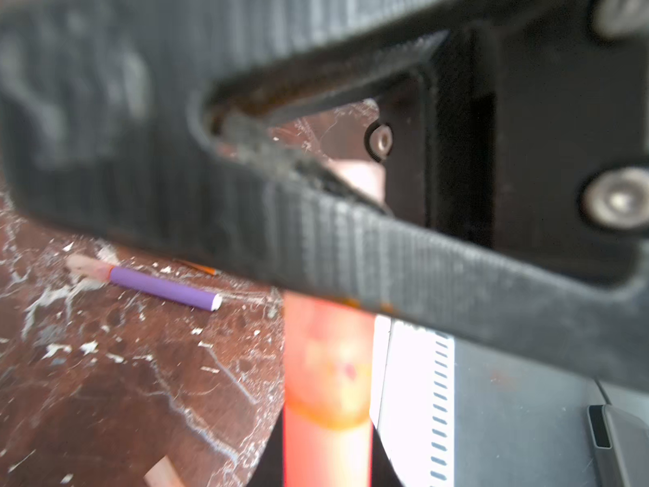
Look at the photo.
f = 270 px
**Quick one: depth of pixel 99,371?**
22.5 centimeters

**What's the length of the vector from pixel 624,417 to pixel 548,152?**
50.8 centimeters

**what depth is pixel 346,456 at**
6.1 centimeters

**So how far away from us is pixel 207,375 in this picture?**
24.6 centimeters

